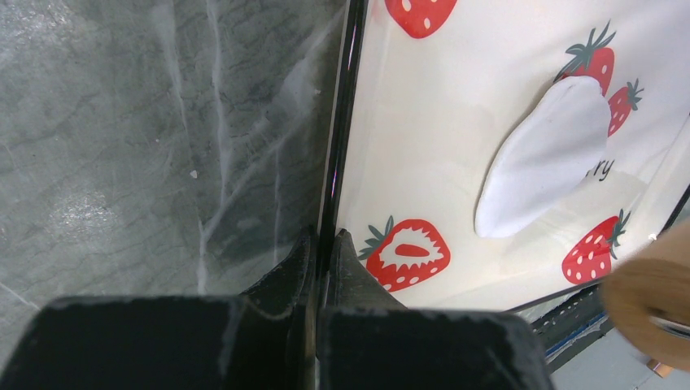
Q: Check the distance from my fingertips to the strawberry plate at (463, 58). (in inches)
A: Around 3.7 inches.
